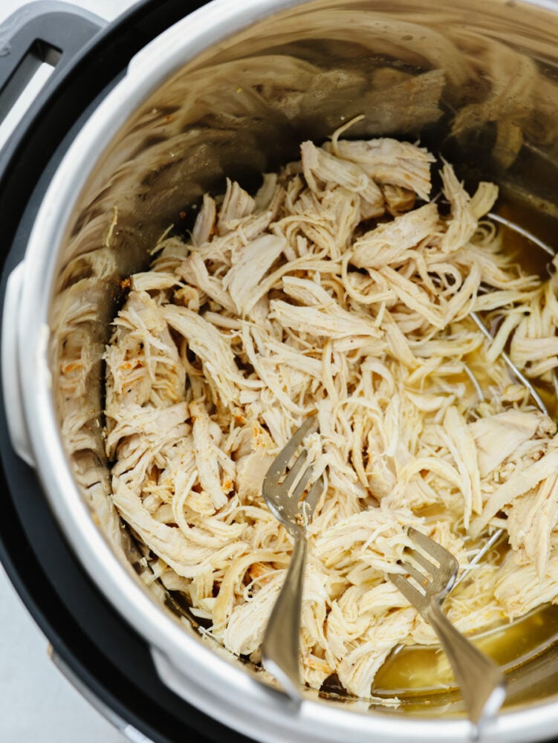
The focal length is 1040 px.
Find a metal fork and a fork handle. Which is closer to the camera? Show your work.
Metal fork: pixel (295, 520), depth ≈ 51.3 cm
Fork handle: pixel (287, 625), depth ≈ 42.2 cm
Compare the depths: 42.2 < 51.3
Answer: fork handle
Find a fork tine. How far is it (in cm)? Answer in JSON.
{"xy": [288, 452], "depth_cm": 52.5}
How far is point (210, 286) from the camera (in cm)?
53.9
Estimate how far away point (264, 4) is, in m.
0.44
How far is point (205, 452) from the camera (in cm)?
51.9
